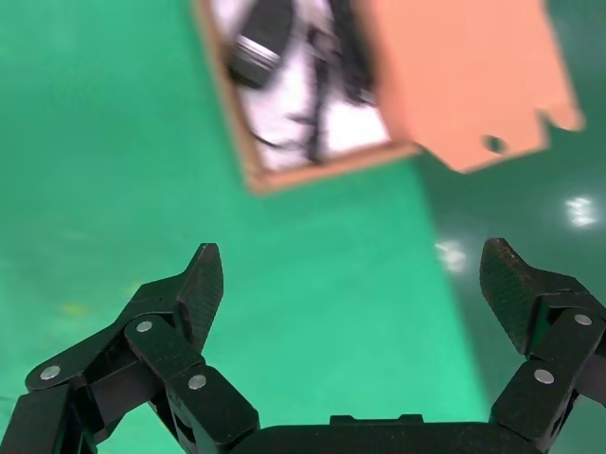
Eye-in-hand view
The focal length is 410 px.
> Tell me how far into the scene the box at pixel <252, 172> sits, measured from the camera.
Depth: 0.42 metres.
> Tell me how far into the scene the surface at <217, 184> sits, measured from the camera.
Depth: 0.41 metres.
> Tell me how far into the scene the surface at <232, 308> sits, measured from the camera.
Depth: 0.40 metres.
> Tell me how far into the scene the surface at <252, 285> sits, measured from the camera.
Depth: 0.41 metres.
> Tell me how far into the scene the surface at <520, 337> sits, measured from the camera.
Depth: 0.12 metres.
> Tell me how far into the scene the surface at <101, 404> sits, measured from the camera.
Depth: 0.09 metres.
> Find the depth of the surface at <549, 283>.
0.11 metres or so.
